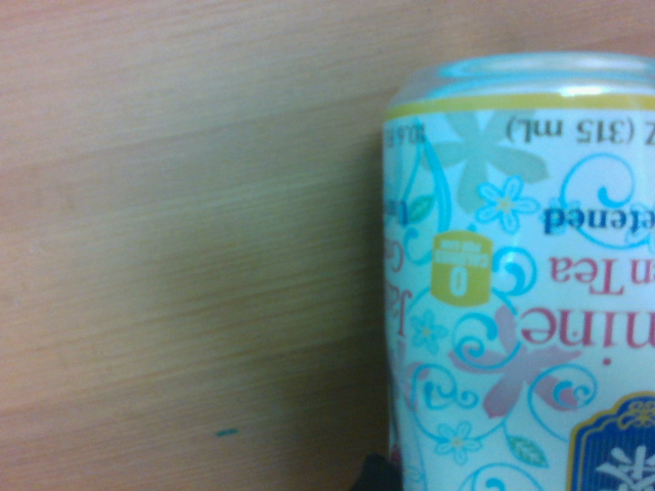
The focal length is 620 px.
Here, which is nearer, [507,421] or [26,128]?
[507,421]

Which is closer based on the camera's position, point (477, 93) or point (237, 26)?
point (477, 93)

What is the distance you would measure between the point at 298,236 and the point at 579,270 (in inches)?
2.64

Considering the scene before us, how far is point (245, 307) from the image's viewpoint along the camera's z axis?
0.462 ft

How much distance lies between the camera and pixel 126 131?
5.12 inches

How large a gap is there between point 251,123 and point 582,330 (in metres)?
0.078

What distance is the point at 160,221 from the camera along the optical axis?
0.445 feet

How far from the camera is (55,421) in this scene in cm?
14.4

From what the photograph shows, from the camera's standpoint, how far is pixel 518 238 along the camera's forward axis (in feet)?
0.281

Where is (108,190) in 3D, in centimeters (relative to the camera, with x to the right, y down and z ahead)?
(-4.7, -1.0, 13.3)

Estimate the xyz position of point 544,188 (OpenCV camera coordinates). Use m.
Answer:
(0.029, -0.007, 0.083)

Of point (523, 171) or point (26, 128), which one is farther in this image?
point (26, 128)

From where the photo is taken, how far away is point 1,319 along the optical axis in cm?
13.8

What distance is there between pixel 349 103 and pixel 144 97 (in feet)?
0.139

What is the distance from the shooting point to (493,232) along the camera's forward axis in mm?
87

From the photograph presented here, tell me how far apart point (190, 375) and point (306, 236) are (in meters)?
0.043

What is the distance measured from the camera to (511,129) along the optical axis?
8.4 centimetres

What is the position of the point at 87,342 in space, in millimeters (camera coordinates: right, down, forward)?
(-54, 23, 141)

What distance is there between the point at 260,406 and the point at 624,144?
3.90 inches

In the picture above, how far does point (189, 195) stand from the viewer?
0.442ft

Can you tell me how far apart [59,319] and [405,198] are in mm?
87
